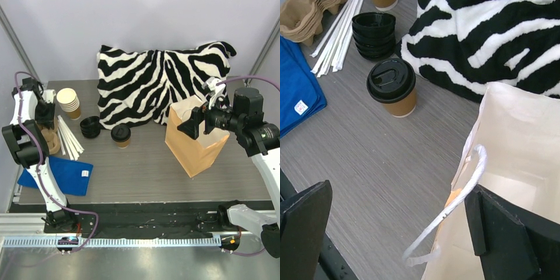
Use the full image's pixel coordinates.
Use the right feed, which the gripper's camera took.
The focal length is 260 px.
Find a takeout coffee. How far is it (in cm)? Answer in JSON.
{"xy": [392, 86], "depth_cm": 43.8}
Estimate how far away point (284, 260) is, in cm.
9.2
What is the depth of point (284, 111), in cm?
58.2
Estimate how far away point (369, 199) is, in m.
0.494
